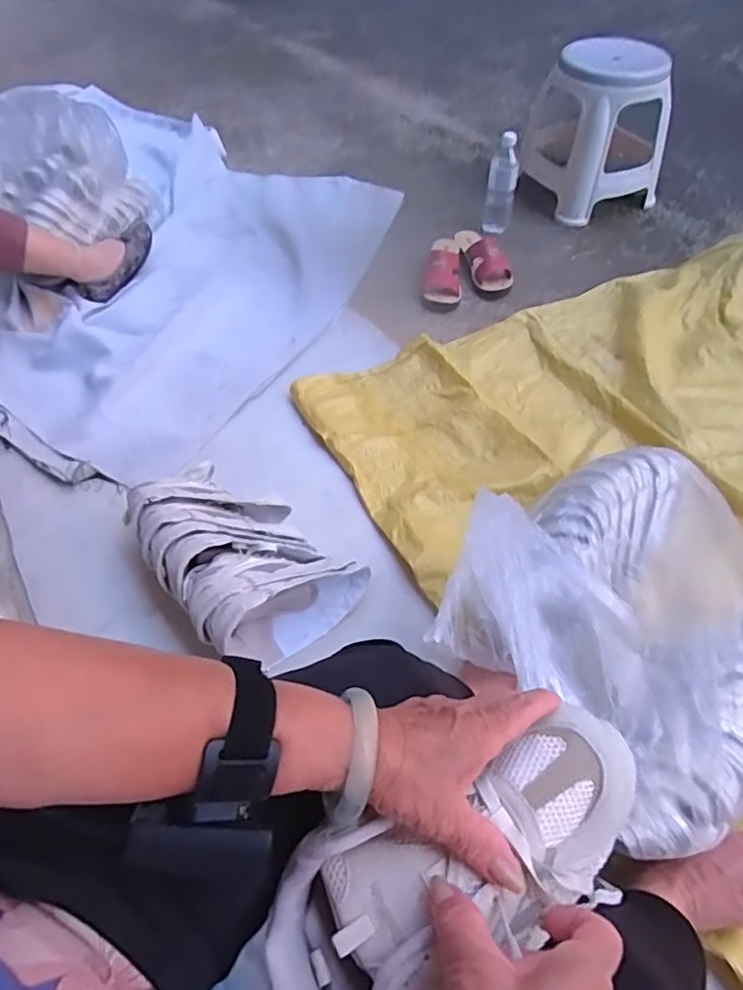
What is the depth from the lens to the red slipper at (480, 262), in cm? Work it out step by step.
Edges: (470, 230), (496, 294)
Real span across the view ~ 15.6 cm
Apparent span = sqrt((496 - 470)**2 + (294 - 230)**2) = 69 px
Focal length ~ 600 px
Distance from the camera = focal length * real span / apparent span = 600 * 15.6 / 69 = 135.7 cm
